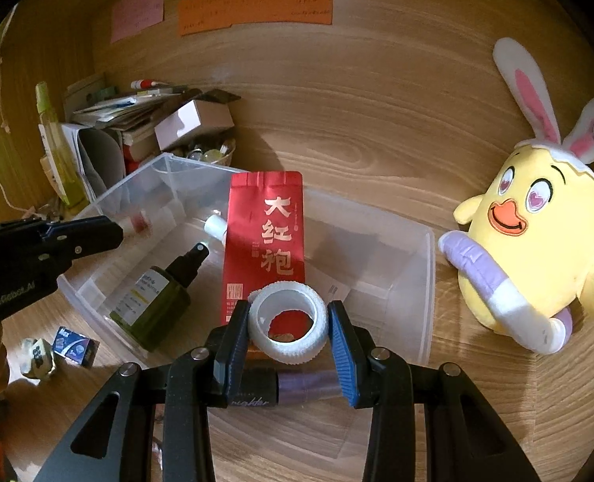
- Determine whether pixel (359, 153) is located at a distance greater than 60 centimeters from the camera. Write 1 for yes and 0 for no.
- 0
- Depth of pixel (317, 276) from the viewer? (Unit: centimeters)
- about 20.3 centimeters
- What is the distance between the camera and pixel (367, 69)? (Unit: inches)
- about 7.8 inches
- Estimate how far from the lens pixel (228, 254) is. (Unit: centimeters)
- about 16.1 centimeters
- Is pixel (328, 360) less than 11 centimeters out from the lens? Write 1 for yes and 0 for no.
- 0
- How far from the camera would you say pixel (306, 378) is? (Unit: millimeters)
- about 128 millimeters
